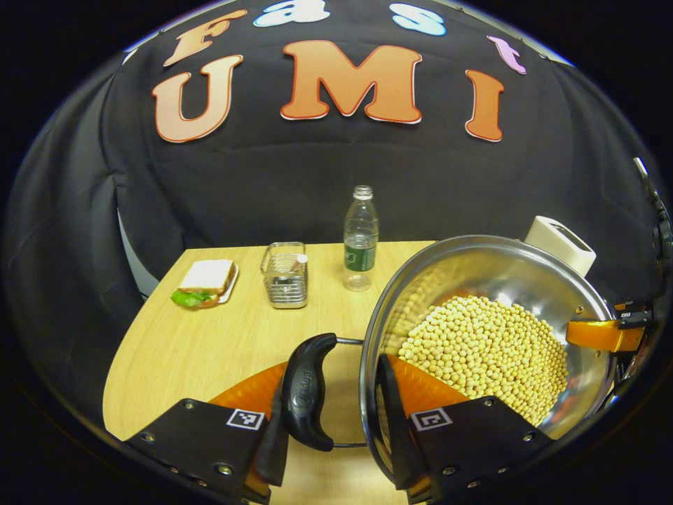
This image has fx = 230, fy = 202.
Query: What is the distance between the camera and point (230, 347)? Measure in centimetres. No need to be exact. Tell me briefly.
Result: Approximately 30 cm.
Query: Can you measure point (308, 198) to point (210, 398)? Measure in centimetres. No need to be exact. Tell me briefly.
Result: Looks like 54 cm.
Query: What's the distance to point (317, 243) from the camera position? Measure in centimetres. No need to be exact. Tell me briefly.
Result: 67 cm.
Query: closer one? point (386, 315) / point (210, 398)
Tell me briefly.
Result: It looks like point (386, 315) is nearer.
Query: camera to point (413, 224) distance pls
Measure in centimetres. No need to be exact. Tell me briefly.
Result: Its depth is about 63 cm.
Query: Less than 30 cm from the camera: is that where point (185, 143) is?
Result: No.
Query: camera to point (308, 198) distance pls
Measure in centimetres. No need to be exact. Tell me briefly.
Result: Roughly 57 cm from the viewpoint.
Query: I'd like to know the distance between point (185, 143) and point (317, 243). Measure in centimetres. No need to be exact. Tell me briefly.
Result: 52 cm or so.
